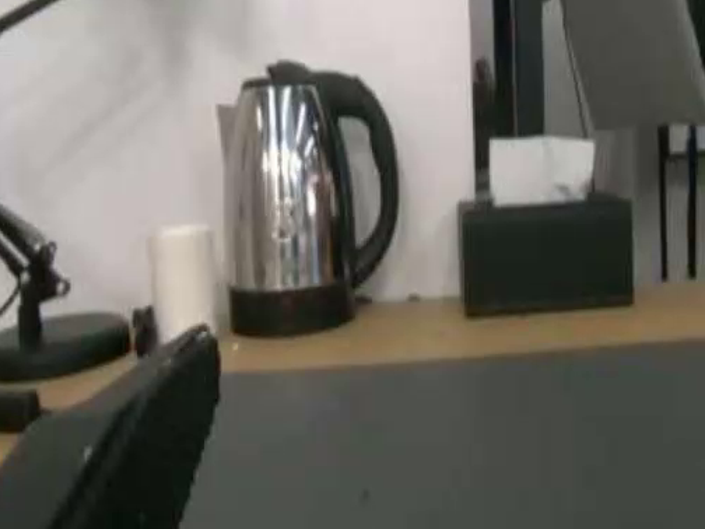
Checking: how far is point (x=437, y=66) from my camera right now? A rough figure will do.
87 cm.
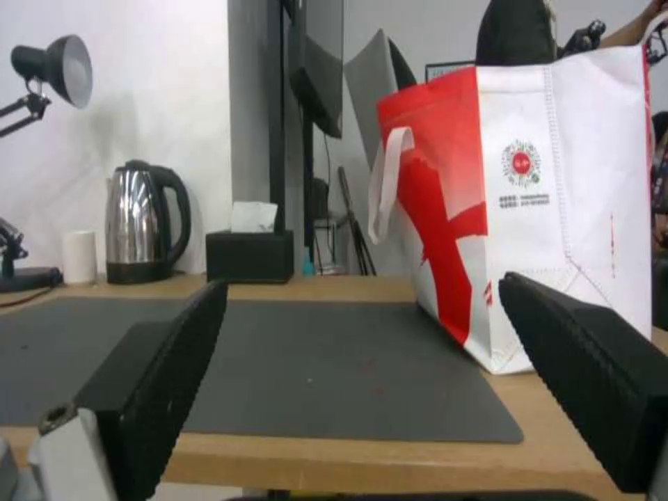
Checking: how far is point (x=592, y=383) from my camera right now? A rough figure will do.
8 cm.
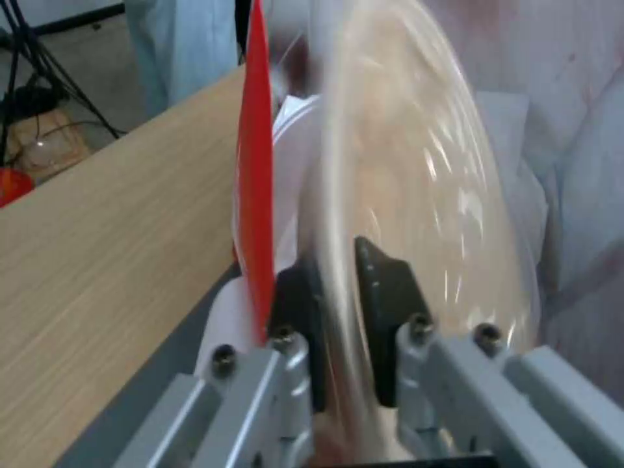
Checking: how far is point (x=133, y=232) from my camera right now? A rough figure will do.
37 cm.
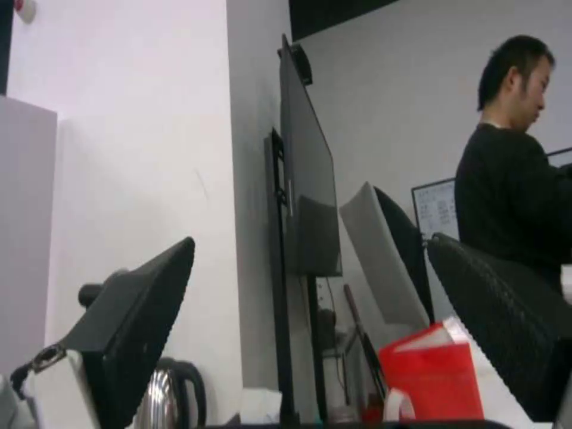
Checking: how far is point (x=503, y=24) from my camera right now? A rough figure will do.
280 cm.
